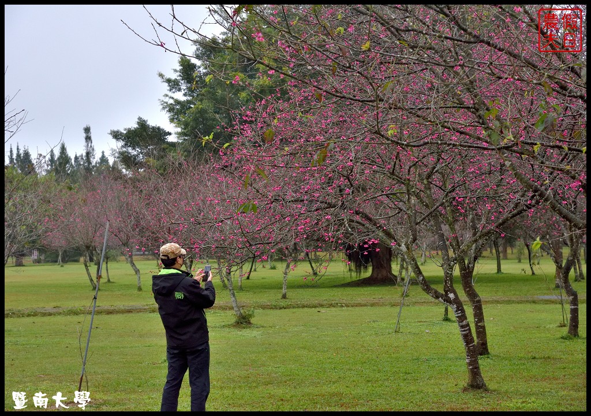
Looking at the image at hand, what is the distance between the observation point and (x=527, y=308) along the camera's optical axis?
68.8 feet

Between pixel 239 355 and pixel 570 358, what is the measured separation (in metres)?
6.37

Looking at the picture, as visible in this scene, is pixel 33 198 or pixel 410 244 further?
pixel 33 198

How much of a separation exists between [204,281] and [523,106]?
15.1ft

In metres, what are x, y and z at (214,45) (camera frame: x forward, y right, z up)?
(5.13, -0.68, 1.36)

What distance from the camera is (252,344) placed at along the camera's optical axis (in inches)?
543

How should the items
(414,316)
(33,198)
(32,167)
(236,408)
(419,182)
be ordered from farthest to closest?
1. (414,316)
2. (33,198)
3. (32,167)
4. (419,182)
5. (236,408)

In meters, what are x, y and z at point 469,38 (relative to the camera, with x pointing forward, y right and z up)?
(5.89, 1.68, 1.63)

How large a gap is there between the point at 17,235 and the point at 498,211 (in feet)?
36.2

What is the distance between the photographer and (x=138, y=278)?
31047 mm

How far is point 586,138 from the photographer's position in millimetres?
4949

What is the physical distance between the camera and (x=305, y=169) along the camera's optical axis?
7.16 m

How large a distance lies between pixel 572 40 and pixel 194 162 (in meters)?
25.8

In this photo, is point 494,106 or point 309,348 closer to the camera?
point 494,106

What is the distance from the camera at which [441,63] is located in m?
5.13

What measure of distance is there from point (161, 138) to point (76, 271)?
20201 millimetres

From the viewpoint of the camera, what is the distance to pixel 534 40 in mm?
6574

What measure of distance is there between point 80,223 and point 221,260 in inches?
547

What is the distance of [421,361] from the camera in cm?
1149

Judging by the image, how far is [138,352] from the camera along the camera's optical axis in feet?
42.0

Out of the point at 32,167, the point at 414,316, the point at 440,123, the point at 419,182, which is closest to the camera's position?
the point at 440,123

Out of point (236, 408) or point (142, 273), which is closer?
point (236, 408)

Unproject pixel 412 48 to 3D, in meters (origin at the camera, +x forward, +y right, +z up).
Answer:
(5.75, 1.11, 1.50)
